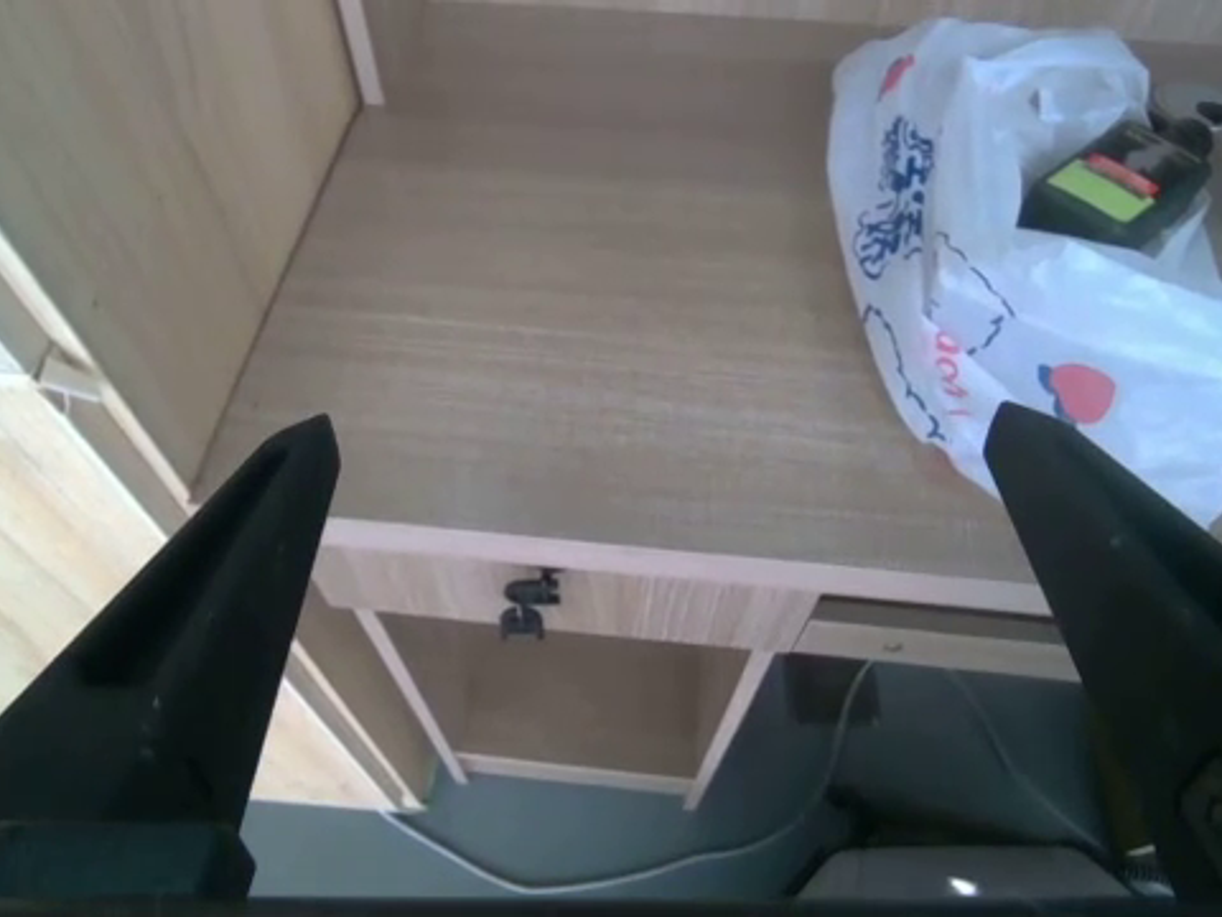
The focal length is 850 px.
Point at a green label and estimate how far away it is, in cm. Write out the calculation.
Location: (1075, 179)
Endpoints: (1060, 170), (1139, 212)
Apparent size = sqrt((1139 - 1060)^2 + (212 - 170)^2) = 89 px
Real size ≈ 4.8 cm
Depth = focal length * real size / apparent size = 850 * 4.8 / 89 = 45.8 cm
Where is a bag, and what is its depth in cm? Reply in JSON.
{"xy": [1098, 332], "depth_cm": 31.3}
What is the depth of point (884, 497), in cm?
40.0
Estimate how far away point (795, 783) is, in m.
0.991
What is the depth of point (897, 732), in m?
1.021
